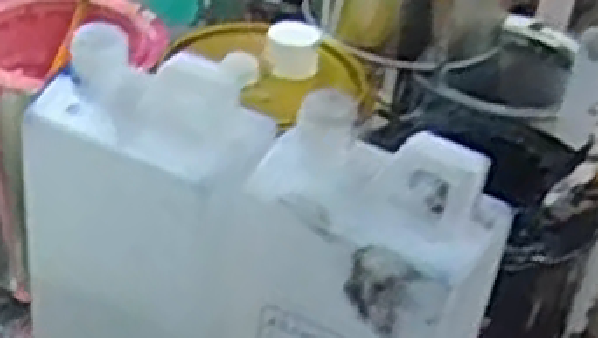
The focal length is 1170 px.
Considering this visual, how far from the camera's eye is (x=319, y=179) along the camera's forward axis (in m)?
0.45

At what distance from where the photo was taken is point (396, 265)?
431mm

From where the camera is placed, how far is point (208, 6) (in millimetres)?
674

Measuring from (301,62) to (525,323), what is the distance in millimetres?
165

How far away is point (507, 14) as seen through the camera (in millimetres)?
664

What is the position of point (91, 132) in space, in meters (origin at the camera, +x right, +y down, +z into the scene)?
(-0.084, -0.015, 0.466)

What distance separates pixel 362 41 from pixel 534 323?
0.19 meters

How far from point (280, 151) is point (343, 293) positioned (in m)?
0.06

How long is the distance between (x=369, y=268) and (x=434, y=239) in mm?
26

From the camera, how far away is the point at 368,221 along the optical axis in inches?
17.41

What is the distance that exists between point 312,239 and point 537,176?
16.7cm

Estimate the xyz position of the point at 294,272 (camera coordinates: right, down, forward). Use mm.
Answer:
(-2, 41, 461)

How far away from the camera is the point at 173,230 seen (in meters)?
0.47

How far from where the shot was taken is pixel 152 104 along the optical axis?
1.551 ft

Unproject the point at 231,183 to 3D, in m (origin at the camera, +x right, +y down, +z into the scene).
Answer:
(-0.026, 0.005, 0.450)

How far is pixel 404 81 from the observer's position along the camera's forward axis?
617mm

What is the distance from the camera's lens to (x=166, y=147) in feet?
1.52
